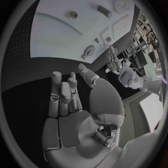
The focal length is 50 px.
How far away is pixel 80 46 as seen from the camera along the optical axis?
0.172 m

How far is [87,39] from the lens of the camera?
156 millimetres

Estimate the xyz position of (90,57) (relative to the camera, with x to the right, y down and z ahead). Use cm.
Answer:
(5.5, -14.3, 29.6)

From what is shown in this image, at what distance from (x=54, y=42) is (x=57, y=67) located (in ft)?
0.383

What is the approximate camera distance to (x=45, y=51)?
0.107m

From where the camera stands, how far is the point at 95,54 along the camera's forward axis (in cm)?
28.7

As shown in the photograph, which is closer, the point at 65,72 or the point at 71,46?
the point at 71,46

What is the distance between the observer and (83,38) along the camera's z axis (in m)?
0.142

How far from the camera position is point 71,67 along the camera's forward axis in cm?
28.4

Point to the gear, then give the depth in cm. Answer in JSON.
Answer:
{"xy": [90, 51], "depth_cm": 20.4}

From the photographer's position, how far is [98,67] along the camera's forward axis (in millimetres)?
627

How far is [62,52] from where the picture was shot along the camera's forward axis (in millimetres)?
154

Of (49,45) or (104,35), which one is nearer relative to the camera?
(49,45)

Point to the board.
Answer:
(66, 31)

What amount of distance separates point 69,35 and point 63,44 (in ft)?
0.112

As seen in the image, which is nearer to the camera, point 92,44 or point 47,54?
point 47,54

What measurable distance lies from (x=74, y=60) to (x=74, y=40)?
4.33 inches

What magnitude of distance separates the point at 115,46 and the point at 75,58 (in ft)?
1.189

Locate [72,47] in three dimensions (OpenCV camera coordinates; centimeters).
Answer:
(-4.0, -11.2, 15.8)

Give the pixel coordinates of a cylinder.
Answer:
[104,11]
